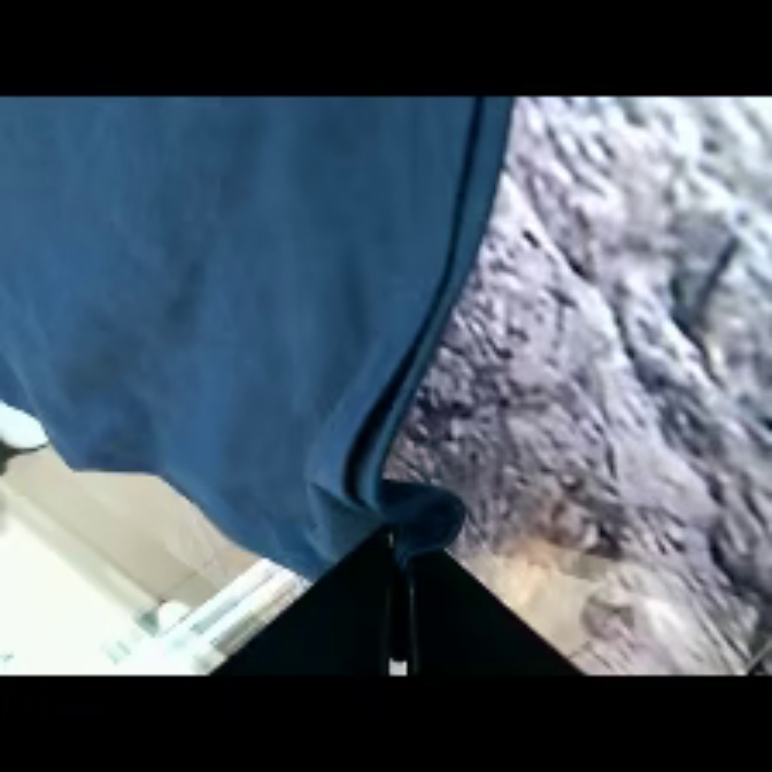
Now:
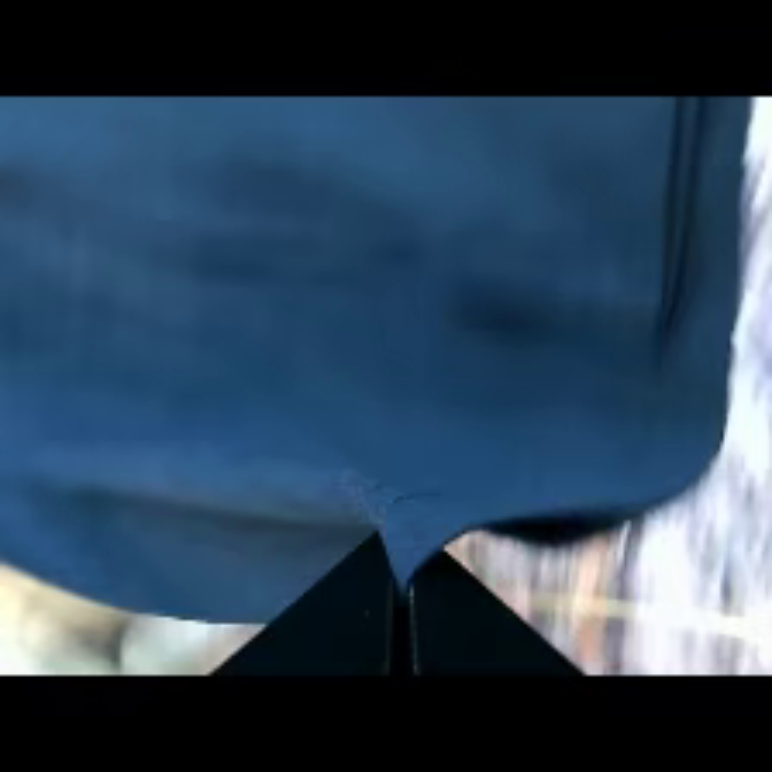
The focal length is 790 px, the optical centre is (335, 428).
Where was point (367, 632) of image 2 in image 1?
on the gripper
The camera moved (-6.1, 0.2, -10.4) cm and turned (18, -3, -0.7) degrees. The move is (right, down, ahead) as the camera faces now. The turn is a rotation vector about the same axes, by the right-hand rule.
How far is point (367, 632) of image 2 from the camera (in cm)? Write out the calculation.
In image 1: it moves with the camera, so can't triangulate
Estimated depth: about 11.6 cm
